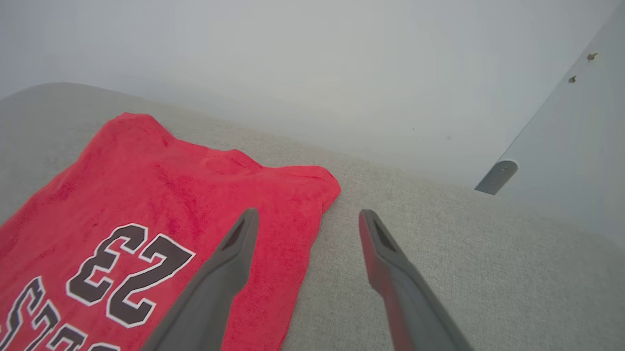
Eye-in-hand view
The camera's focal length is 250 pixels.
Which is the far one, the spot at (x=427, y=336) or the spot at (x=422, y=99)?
The spot at (x=422, y=99).

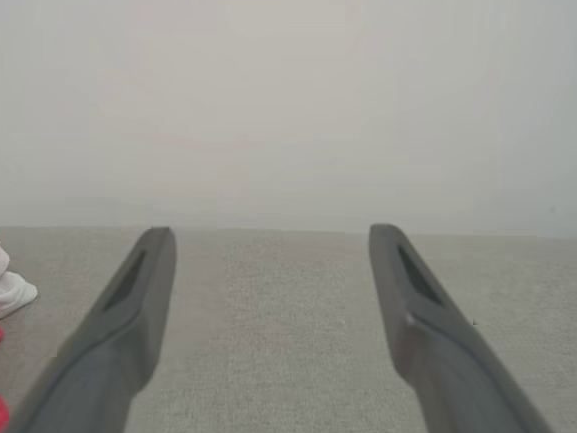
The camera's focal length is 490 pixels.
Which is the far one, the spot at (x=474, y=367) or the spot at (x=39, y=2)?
The spot at (x=39, y=2).

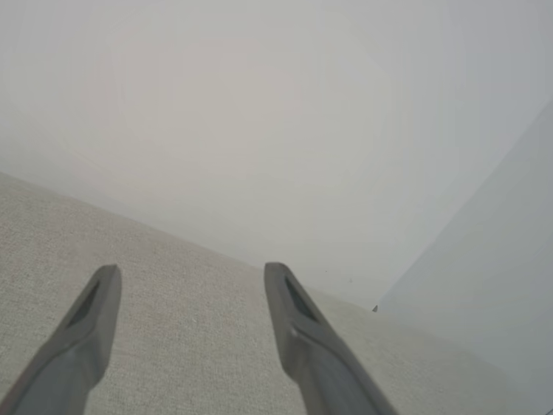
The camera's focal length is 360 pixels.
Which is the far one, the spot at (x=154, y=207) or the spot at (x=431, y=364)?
The spot at (x=154, y=207).

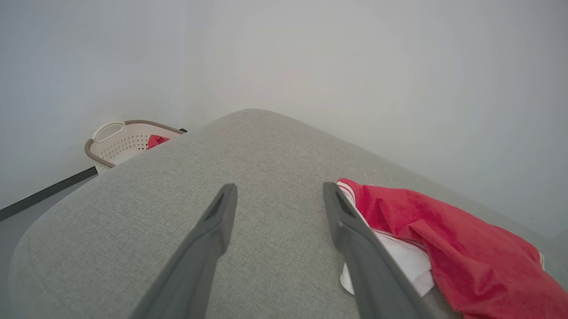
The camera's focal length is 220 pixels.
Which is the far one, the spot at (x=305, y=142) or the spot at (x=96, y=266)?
The spot at (x=305, y=142).

